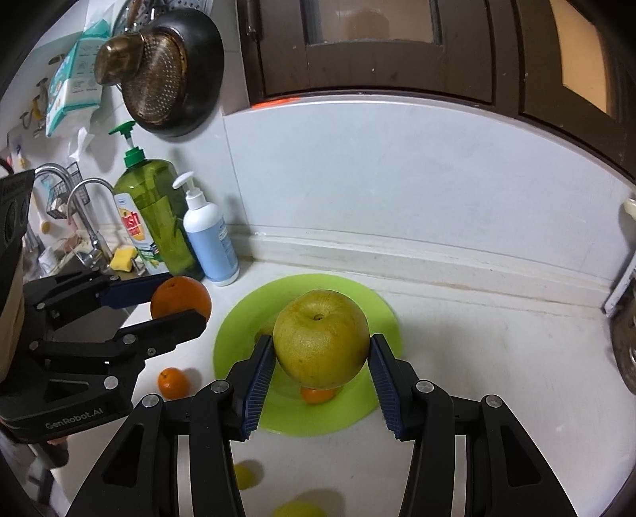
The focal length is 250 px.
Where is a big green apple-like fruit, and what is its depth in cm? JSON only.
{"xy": [321, 333], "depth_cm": 10.1}
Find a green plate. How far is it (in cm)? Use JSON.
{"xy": [288, 413], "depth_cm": 21.3}
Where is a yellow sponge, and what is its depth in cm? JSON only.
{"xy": [122, 261], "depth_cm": 46.5}
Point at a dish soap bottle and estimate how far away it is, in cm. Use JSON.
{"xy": [204, 223], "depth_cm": 30.3}
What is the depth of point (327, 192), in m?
0.32
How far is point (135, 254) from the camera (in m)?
0.48
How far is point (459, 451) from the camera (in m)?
0.17
